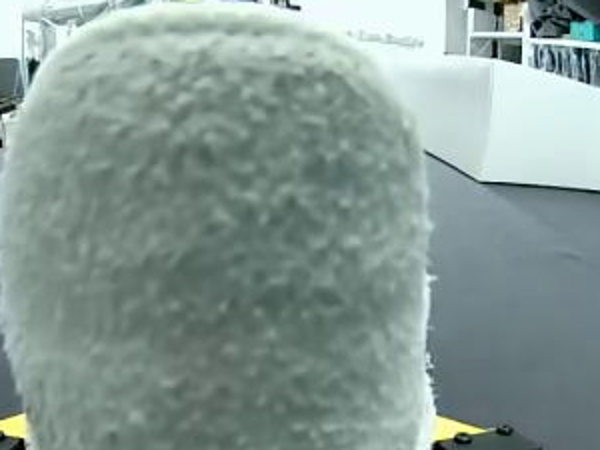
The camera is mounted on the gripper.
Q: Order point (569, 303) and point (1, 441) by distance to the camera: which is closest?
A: point (1, 441)
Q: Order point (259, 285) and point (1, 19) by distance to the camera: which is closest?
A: point (259, 285)
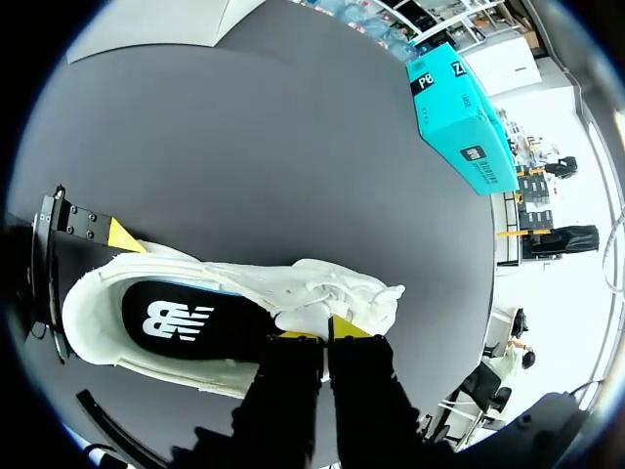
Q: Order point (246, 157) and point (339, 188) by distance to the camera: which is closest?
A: point (246, 157)
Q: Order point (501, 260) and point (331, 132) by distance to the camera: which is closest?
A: point (331, 132)
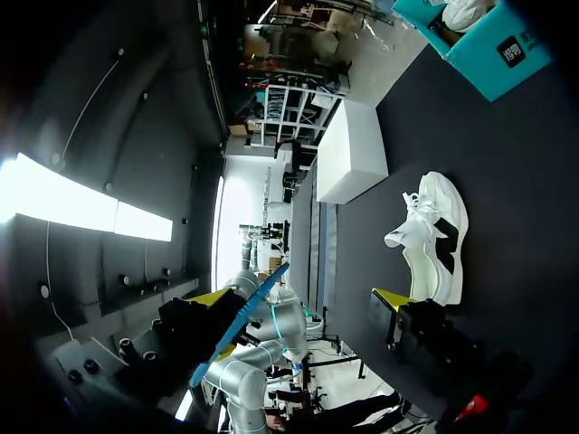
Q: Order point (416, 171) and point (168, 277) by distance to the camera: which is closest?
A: point (416, 171)
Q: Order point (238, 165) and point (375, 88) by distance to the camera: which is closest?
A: point (375, 88)
